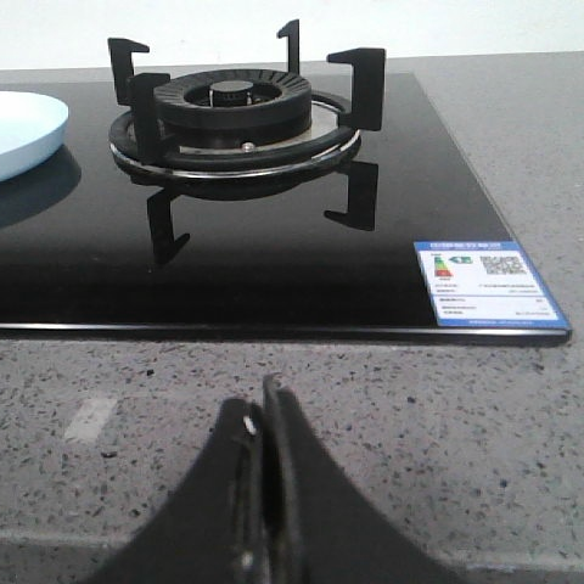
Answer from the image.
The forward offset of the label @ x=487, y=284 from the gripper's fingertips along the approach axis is 13.4 centimeters.
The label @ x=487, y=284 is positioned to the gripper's right.
